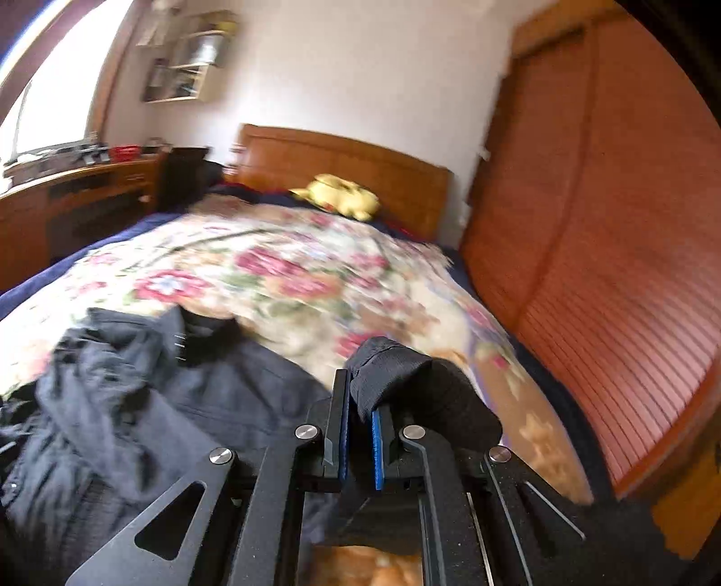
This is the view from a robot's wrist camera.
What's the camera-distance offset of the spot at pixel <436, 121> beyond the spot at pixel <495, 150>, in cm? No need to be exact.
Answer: 24 centimeters
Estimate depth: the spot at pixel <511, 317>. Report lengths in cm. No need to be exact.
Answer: 98 centimeters
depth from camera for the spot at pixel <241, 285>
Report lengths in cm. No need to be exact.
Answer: 63 centimeters
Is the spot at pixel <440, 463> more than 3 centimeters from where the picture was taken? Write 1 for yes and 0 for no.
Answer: 1
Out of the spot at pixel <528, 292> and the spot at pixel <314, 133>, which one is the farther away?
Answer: the spot at pixel <314, 133>
